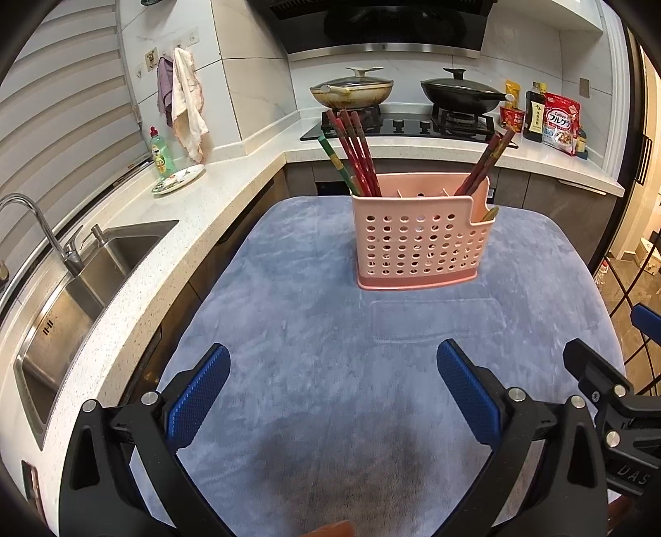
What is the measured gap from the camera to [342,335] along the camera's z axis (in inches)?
12.00

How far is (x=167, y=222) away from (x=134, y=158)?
569 millimetres

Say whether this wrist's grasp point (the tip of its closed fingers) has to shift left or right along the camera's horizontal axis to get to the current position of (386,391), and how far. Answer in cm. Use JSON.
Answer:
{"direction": "right", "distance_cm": 6.0}

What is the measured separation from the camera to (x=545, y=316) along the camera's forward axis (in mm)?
267

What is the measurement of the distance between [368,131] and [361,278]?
0.625 meters

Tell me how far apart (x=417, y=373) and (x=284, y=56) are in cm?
133.2

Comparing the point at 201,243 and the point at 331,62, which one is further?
the point at 331,62

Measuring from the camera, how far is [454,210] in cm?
25.7

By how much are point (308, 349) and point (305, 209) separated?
331 millimetres

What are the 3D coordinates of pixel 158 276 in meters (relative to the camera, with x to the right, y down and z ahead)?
(-0.284, 0.015, 0.347)

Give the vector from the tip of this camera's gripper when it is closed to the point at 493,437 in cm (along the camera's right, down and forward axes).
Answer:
(5.1, 1.8, -7.7)

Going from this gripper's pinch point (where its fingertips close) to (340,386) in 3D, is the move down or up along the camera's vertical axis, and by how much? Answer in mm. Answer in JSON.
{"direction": "down", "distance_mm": 95}

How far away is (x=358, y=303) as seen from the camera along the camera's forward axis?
0.337 meters

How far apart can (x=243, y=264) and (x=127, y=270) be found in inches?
19.67

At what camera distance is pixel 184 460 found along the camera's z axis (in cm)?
19.1

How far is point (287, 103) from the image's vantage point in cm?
101.3

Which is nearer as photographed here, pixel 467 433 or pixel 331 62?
pixel 467 433

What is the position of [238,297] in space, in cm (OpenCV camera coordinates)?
(-14.2, 4.5, 37.1)

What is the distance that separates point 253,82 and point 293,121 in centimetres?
37.2

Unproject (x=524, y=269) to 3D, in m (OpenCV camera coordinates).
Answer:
(0.322, 0.002, 0.336)

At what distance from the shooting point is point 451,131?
2.339 feet

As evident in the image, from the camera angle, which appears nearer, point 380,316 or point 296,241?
point 380,316

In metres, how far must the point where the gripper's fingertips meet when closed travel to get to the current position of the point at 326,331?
0.186

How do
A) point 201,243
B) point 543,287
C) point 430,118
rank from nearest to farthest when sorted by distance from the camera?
1. point 543,287
2. point 201,243
3. point 430,118

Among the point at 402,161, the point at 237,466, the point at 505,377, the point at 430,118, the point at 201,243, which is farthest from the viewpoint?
the point at 430,118

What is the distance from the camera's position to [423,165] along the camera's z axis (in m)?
0.666

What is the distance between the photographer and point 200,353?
30.1cm
